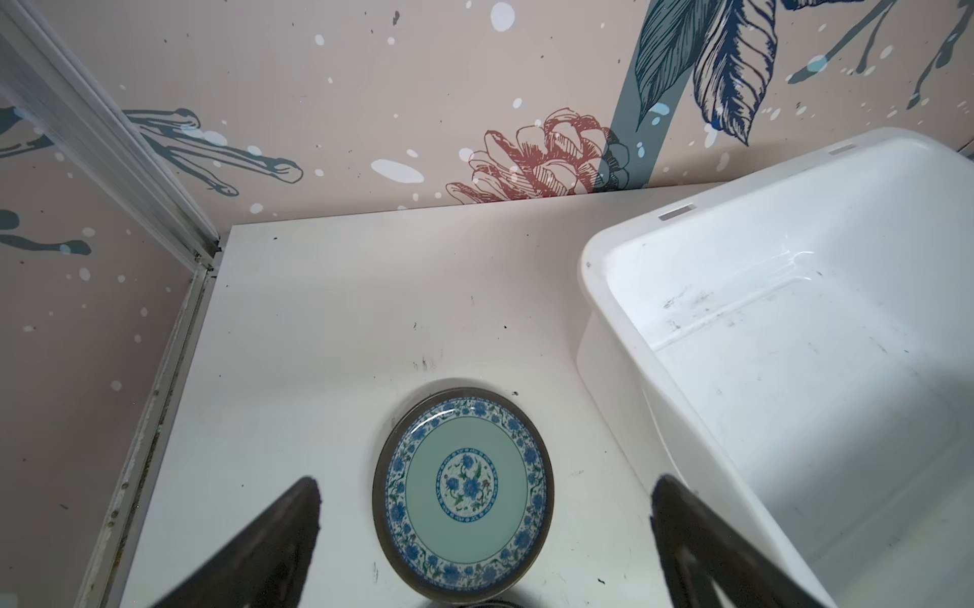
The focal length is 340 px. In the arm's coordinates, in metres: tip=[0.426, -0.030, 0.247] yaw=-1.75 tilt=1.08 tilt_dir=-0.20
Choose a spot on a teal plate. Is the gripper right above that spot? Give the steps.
Teal plate: pixel (461, 484)
Spot straight below the gripper: (472, 535)
Gap right in the picture ≈ -0.009 m
Gap up in the picture ≈ 0.035 m
Picture right, in the arm's axes = (cos(yaw), sin(yaw)) = (cos(-1.75), sin(-1.75)) = (-0.178, -0.984)
Picture up, in the arm's axes = (-sin(yaw), cos(yaw)) = (0.984, -0.178)
Move = gap right × picture right + gap up × picture up = -0.009 × (-0.178, -0.984) + 0.035 × (0.984, -0.178) = (0.036, 0.003) m
Target = tip + move = (0.426, -0.030) + (0.036, 0.003) = (0.462, -0.027) m
Distance to move = √(0.036² + 0.003²) = 0.036 m
Lined up (within 0.02 m)? 0.036 ≥ 0.02, so no
